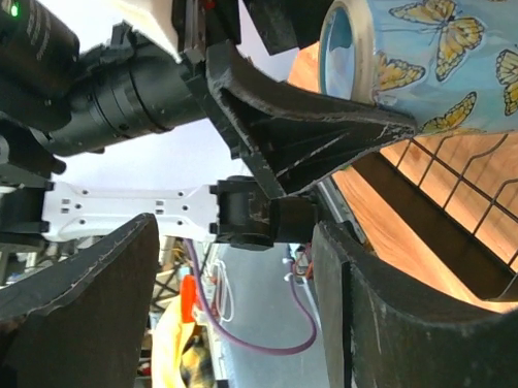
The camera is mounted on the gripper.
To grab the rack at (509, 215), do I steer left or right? Right
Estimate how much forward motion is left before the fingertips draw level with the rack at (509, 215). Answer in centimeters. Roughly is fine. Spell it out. Nine centimetres
